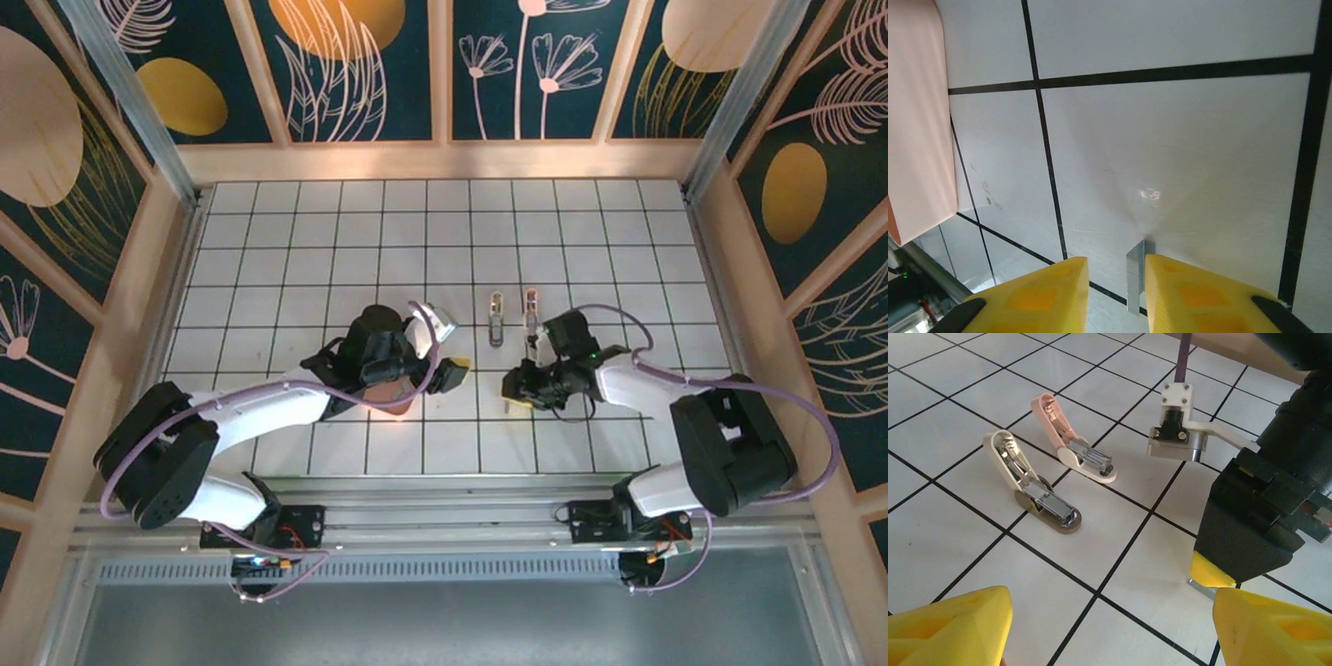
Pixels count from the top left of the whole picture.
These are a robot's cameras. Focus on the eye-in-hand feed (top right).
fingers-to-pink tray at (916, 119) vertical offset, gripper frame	26 mm up
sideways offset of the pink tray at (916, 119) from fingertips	120 mm to the left
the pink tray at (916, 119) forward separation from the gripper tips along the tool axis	93 mm
